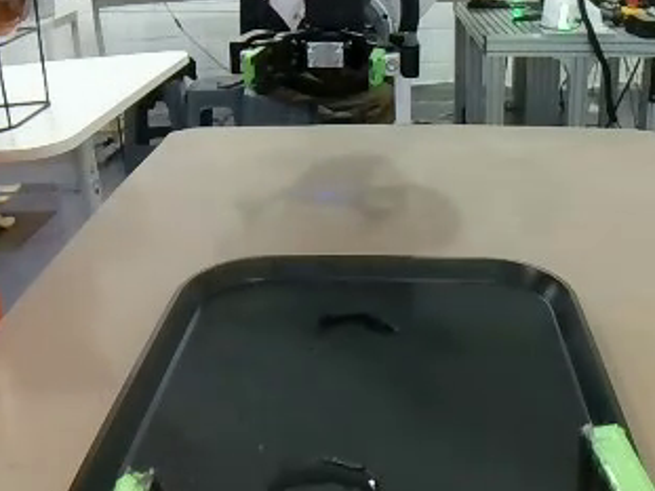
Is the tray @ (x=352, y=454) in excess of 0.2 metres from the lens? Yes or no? yes
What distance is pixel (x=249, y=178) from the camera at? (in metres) 0.746
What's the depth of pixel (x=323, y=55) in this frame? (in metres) 0.597
